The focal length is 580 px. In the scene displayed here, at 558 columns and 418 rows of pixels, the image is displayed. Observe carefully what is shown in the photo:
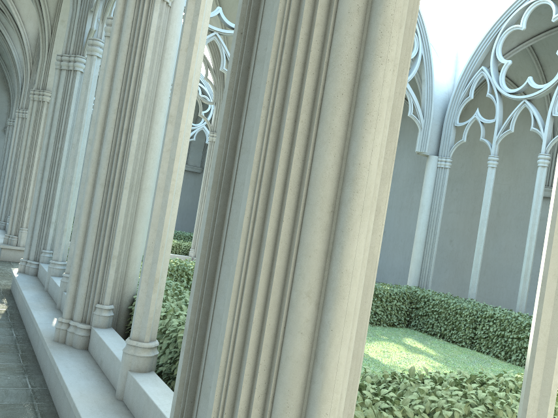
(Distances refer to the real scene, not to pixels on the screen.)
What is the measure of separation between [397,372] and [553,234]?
1.51 meters

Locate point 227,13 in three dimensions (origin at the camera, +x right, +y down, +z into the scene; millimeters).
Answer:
(-1324, -5040, 15012)

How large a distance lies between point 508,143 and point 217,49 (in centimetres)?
908

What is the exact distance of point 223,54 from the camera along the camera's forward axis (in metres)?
11.2

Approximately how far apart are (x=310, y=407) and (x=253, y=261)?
0.60 metres

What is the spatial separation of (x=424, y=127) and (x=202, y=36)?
9956mm

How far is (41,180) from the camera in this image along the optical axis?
9.81 meters

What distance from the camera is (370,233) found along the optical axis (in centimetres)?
237

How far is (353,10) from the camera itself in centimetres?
227

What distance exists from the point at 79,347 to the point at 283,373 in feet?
12.7

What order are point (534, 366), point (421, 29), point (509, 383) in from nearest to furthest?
point (534, 366) → point (509, 383) → point (421, 29)

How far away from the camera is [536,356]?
3.20 meters

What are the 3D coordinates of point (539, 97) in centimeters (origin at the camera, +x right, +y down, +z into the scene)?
(535, -229, 1177)

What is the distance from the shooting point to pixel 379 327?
39.2ft

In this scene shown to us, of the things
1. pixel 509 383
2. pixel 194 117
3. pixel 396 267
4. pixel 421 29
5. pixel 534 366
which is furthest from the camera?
pixel 194 117

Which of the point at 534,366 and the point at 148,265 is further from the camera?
the point at 148,265

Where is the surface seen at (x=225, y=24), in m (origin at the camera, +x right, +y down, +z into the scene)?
(-1.03, -3.55, 11.20)

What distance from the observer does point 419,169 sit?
68.1 ft

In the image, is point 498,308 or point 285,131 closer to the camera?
point 285,131

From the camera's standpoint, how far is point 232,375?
2.29m

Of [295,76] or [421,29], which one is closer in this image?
[295,76]

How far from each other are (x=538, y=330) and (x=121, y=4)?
15.7ft

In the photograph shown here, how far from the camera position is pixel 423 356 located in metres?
9.39
